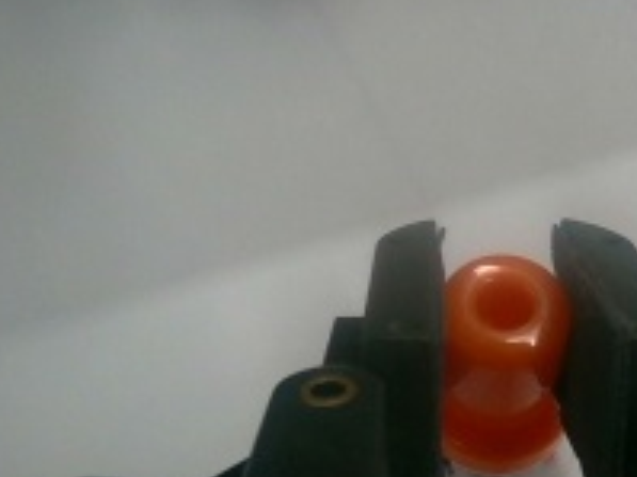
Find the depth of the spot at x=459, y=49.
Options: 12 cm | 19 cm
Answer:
19 cm
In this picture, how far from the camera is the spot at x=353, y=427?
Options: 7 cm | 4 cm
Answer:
7 cm
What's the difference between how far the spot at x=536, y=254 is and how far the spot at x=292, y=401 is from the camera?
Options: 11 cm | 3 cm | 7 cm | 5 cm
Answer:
7 cm
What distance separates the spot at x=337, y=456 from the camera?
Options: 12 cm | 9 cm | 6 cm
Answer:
6 cm
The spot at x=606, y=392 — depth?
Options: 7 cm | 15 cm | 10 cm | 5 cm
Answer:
7 cm
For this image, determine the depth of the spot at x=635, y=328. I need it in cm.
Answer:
7 cm
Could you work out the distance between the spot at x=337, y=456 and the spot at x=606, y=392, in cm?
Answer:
3 cm
